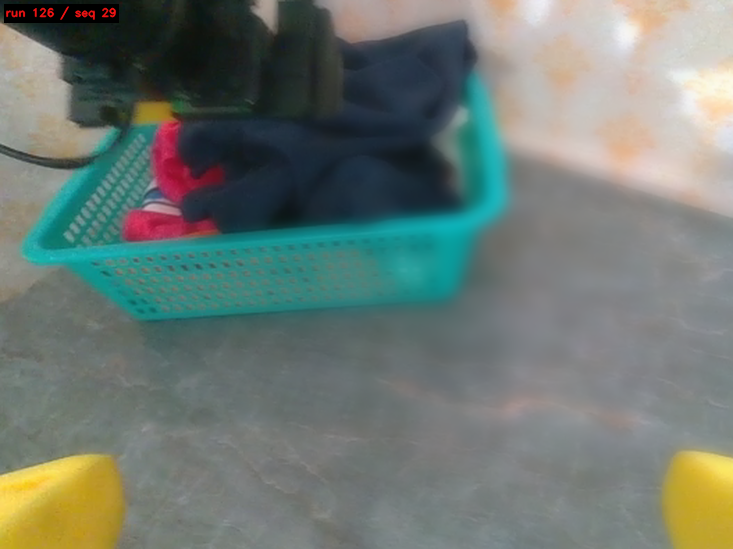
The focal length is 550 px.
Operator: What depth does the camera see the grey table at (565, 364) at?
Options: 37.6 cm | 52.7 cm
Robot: 37.6 cm
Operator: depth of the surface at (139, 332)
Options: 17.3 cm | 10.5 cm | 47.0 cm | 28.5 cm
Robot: 47.0 cm
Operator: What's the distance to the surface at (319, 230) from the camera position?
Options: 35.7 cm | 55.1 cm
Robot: 35.7 cm
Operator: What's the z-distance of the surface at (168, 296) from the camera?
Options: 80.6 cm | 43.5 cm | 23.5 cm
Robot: 43.5 cm
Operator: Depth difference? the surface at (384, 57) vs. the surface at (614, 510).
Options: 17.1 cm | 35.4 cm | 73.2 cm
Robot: 17.1 cm
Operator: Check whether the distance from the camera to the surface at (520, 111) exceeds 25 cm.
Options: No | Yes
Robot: Yes
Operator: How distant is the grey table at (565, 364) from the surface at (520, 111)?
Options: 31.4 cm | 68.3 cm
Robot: 31.4 cm
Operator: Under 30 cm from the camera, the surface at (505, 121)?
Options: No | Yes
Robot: No
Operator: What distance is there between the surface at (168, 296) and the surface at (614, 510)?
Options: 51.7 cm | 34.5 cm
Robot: 34.5 cm
